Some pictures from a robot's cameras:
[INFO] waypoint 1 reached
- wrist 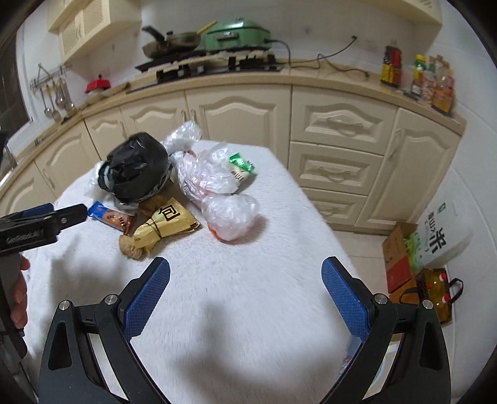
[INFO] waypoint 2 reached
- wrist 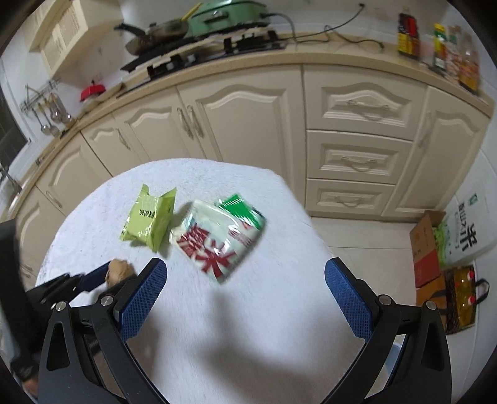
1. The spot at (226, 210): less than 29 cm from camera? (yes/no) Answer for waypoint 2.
Yes
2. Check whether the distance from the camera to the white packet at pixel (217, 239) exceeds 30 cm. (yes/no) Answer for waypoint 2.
No
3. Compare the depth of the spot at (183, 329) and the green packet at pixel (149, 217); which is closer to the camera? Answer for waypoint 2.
The spot at (183, 329)
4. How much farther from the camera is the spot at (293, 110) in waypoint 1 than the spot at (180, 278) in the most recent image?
40.5 cm
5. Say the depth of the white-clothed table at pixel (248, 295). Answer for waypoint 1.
13.0 cm
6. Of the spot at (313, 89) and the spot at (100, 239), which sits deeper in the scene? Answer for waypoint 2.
The spot at (313, 89)
